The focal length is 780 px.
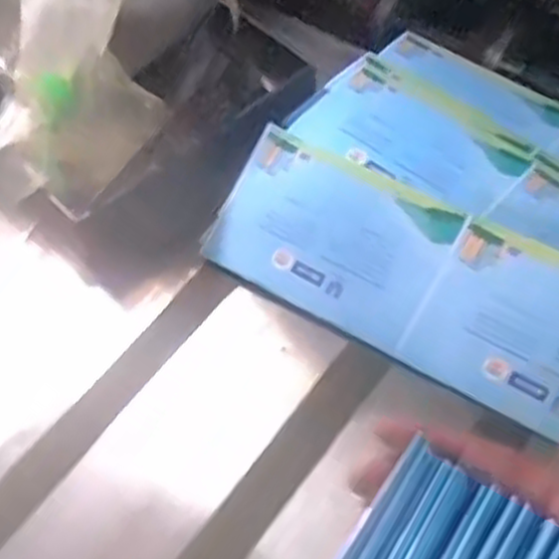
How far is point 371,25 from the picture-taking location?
2.346 ft

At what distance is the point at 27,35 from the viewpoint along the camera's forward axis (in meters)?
0.511

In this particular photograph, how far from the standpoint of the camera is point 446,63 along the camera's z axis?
62.6 centimetres

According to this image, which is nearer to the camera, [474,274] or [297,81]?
[474,274]

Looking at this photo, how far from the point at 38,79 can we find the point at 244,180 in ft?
0.520

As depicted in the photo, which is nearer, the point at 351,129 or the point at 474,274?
the point at 474,274

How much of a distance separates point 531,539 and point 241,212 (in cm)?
29.6

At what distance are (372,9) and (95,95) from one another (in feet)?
0.971

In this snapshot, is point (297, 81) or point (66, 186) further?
point (297, 81)

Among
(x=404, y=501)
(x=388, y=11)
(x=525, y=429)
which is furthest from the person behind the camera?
(x=388, y=11)

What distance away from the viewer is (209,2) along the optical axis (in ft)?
2.014

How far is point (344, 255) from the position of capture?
1.741 ft

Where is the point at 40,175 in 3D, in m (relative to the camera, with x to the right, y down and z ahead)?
(-0.168, -0.073, 0.536)

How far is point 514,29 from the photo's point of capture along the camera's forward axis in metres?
0.637

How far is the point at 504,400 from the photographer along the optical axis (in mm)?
490

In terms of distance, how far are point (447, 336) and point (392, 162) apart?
13.5cm

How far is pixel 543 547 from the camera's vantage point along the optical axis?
1.077 feet

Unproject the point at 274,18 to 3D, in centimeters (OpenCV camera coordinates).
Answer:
(-0.5, -23.8, 70.6)

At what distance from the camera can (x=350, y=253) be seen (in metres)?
0.530

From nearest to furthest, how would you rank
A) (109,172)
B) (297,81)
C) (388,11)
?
(109,172) → (297,81) → (388,11)

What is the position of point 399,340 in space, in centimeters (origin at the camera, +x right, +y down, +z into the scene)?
(7.6, 3.9, 50.7)

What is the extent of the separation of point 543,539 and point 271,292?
0.254m

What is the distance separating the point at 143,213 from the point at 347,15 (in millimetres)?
303
